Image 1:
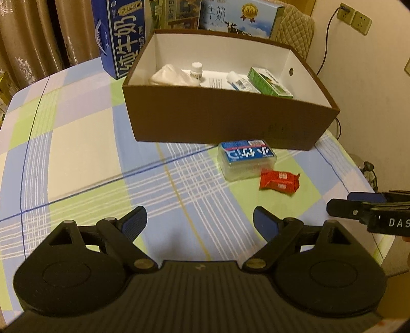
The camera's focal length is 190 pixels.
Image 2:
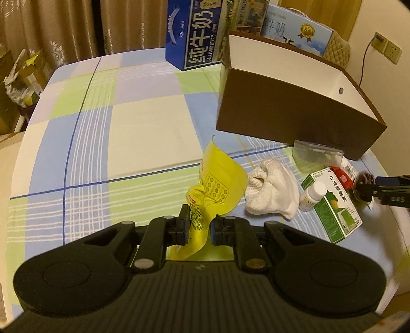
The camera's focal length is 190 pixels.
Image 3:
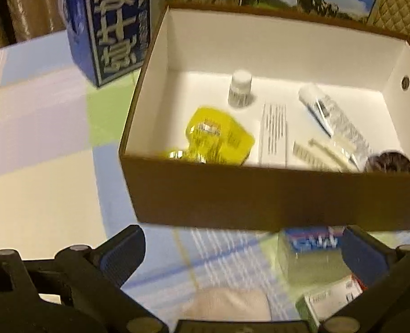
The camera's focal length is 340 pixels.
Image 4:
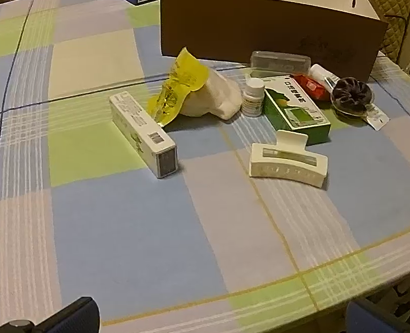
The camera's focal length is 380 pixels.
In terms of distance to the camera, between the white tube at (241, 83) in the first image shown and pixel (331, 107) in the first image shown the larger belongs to the white tube at (241, 83) in the first image shown.
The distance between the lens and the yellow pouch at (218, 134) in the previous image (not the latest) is 0.385 m.
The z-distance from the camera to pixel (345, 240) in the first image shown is 0.065 m.
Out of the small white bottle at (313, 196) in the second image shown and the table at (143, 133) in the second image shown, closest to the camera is the small white bottle.
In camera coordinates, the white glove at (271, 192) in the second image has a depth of 0.213 m.
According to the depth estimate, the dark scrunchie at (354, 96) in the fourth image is 0.497 m from the camera.
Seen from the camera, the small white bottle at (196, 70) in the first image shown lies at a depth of 0.388 m.
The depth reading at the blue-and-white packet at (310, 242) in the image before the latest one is 0.292 m.
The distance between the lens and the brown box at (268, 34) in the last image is 0.543 m.
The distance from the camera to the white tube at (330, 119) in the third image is 0.416 m.
